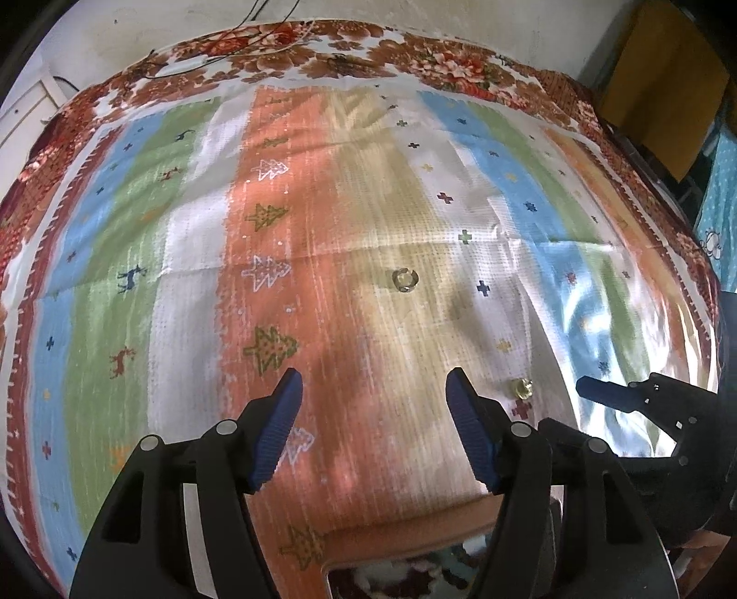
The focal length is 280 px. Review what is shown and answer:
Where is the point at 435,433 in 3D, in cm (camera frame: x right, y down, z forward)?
(4.5, 9.3, 18.6)

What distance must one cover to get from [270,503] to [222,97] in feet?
1.888

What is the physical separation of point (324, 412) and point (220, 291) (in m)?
0.127

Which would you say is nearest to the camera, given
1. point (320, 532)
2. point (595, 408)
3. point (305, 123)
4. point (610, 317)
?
point (320, 532)

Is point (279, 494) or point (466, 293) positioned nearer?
point (279, 494)

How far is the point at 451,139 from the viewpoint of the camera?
363 millimetres

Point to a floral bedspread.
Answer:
[350,51]

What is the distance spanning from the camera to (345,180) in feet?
0.934

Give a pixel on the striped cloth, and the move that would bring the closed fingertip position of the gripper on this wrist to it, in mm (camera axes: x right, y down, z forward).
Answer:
[323, 231], offset (-45, -101, 118)

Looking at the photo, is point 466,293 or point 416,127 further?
point 416,127

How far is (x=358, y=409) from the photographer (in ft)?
0.613

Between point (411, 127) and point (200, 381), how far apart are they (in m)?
0.410

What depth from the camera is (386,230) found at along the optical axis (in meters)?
0.258

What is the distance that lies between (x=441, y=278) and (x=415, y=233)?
0.167 feet

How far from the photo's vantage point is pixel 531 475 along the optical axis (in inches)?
2.13

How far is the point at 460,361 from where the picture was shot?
21.5cm

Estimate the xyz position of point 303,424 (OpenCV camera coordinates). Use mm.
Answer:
(-48, 82, 177)

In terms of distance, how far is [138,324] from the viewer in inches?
7.01

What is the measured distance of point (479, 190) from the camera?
307 millimetres
